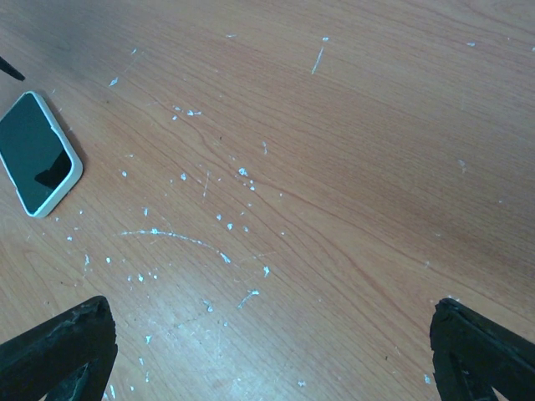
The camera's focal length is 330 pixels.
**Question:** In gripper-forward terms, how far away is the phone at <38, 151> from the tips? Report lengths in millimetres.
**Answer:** about 253 millimetres

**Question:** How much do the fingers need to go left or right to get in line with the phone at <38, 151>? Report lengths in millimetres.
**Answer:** left 246 millimetres

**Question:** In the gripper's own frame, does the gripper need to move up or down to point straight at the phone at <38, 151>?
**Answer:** down

